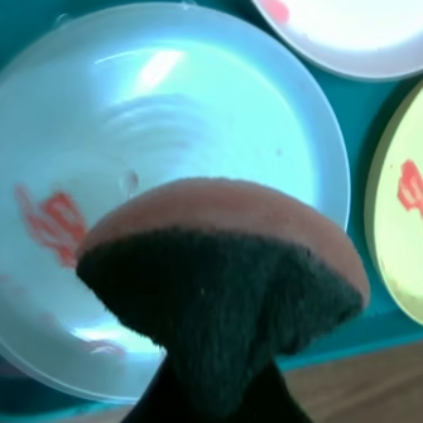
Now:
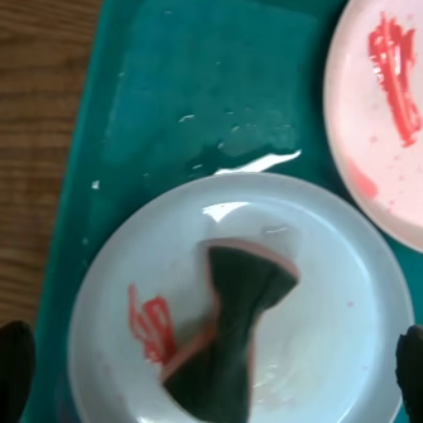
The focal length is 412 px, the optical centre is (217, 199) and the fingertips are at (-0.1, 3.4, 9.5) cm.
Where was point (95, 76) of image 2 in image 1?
out of view
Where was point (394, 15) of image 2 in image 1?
out of view
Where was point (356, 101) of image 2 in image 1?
out of view
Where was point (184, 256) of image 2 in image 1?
[79, 134]
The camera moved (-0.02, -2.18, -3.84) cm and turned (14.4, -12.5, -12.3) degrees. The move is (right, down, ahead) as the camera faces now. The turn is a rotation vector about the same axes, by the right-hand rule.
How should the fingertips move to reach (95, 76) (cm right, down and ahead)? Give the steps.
In image 1: out of view, so can't triangulate
Depth by eye ≈ 22.3 cm
Right of the camera = (x − centre x) × depth ÷ focal length = (95 − 217) × 22.3 ÷ 412 = -6.6 cm
Down from the camera = (y − centre y) × depth ÷ focal length = (76 − 199) × 22.3 ÷ 412 = -6.7 cm
From the fingertips = (right, down, depth) − fingertips = (-6.6, -6.7, 22.3) − (-0.1, 3.4, 9.5) = (-6.5, -10.1, 12.8) cm
Between the fingers? no
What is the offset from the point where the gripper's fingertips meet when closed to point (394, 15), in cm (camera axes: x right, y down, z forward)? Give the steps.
In image 1: out of view, so can't triangulate
Depth by eye ≈ 22.1 cm
Right of the camera ≈ 9.6 cm
Down from the camera ≈ -10.0 cm
From the fingertips = (right, down, depth) − fingertips = (9.6, -10.0, 22.1) − (-0.1, 3.4, 9.5) = (9.7, -13.4, 12.6) cm
Between the fingers? no
